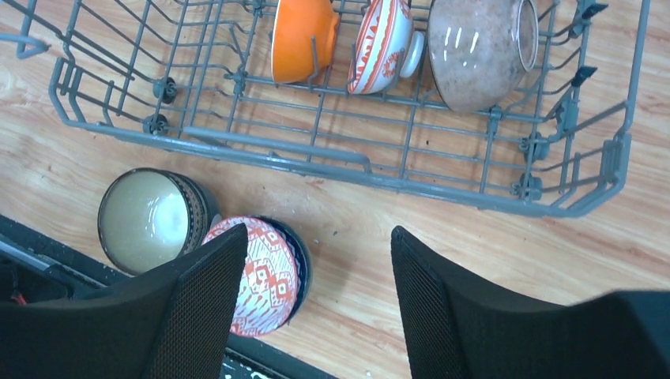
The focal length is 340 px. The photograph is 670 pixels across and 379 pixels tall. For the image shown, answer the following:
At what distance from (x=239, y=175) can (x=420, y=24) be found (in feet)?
1.00

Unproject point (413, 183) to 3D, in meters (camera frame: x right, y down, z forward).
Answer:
(0.061, -0.003, 0.256)

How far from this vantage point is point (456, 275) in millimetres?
91

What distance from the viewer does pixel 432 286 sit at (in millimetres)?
89

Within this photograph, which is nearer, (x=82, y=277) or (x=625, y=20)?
(x=625, y=20)

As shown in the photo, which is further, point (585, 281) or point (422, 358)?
point (585, 281)

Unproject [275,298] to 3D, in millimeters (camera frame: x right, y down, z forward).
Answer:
(-51, 99, 304)

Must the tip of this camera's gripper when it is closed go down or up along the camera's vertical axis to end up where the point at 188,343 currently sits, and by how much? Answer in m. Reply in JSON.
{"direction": "down", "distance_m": 0.022}

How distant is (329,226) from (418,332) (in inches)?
12.46

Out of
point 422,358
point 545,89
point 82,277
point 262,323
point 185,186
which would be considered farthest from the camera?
point 82,277

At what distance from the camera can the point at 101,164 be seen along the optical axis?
1.565 ft

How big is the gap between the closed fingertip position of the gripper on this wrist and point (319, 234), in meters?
0.27

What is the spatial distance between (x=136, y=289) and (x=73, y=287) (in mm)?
497

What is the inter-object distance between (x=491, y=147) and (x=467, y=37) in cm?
13.3

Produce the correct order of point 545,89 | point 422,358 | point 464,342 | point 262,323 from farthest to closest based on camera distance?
point 545,89 > point 262,323 > point 422,358 > point 464,342

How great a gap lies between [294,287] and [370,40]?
240 mm

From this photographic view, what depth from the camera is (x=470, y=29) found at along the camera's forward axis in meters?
0.28

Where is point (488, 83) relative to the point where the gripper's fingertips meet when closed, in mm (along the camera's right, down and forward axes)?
(145, -112, 151)

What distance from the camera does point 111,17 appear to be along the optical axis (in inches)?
20.05

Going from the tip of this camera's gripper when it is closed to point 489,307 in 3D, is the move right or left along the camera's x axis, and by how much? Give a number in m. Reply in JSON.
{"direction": "right", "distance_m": 0.034}

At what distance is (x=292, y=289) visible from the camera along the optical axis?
308 mm

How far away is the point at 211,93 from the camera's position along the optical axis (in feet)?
1.53

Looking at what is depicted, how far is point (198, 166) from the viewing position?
17.93 inches

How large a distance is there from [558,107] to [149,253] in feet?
1.49

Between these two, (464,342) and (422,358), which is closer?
(464,342)

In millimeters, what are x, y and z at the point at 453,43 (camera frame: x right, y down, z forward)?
(105, -123, 290)

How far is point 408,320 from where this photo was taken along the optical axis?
119 millimetres
